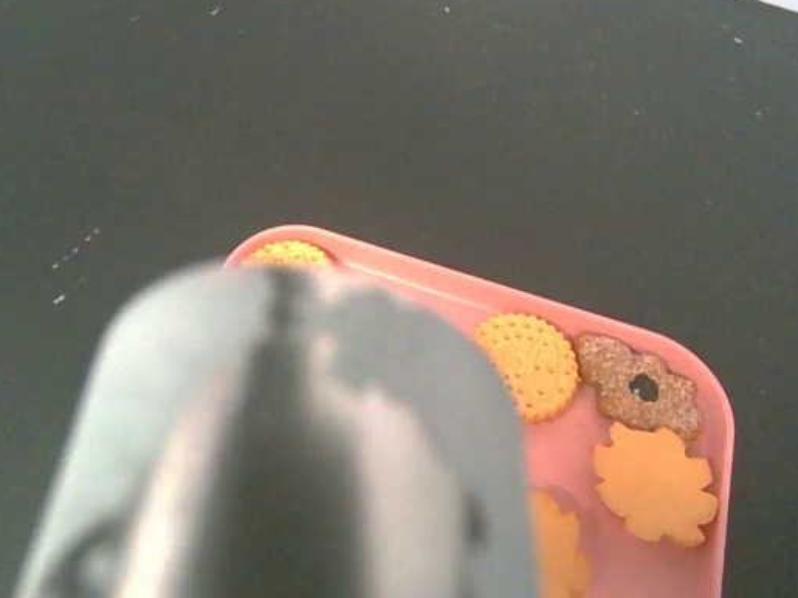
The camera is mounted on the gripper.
If the gripper is at the image centre, which way, right or left, must it move in the image to get away from the pink tray located at (637, 567)?
left
Compared with the left side of the image, does the right side show less or more of the orange cookie located at (656, 481)?
more
